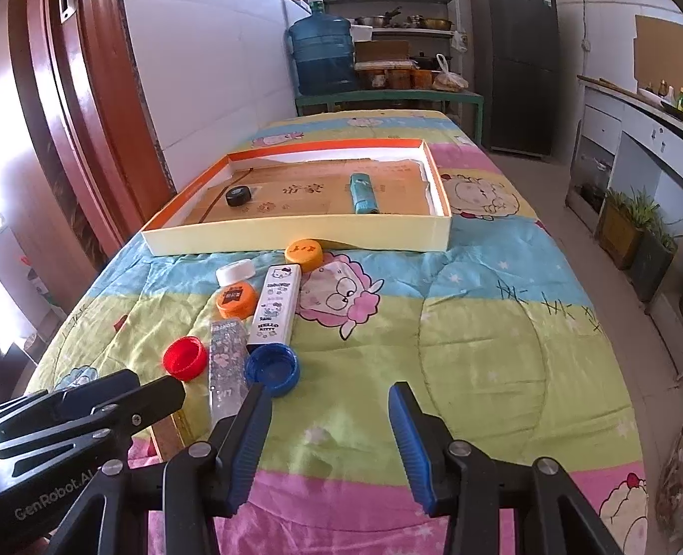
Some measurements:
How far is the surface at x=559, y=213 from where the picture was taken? ~1312mm
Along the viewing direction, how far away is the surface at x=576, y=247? ~1088mm
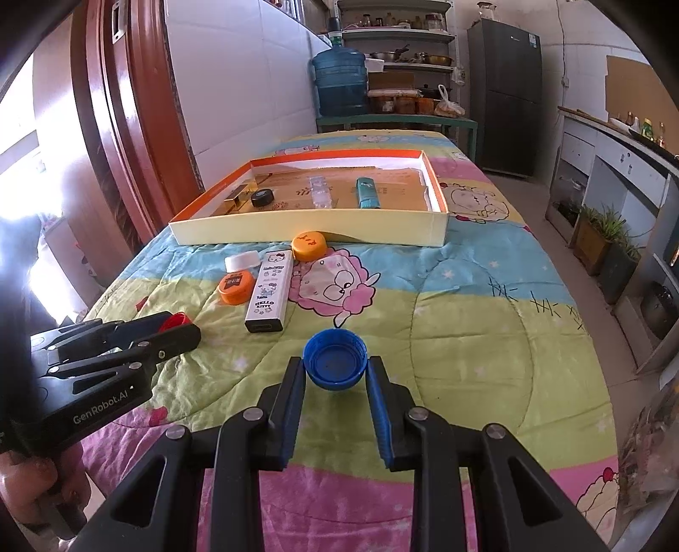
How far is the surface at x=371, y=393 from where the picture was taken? ~97mm
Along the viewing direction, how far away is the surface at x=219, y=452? ~57mm
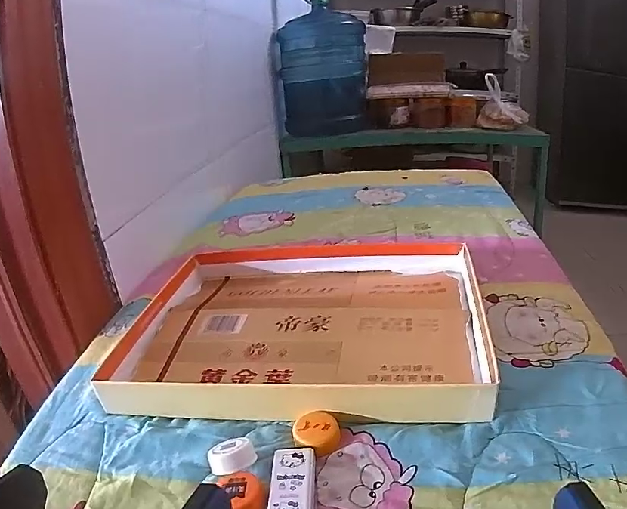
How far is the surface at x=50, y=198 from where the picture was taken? ~418mm
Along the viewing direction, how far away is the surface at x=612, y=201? ~2138mm
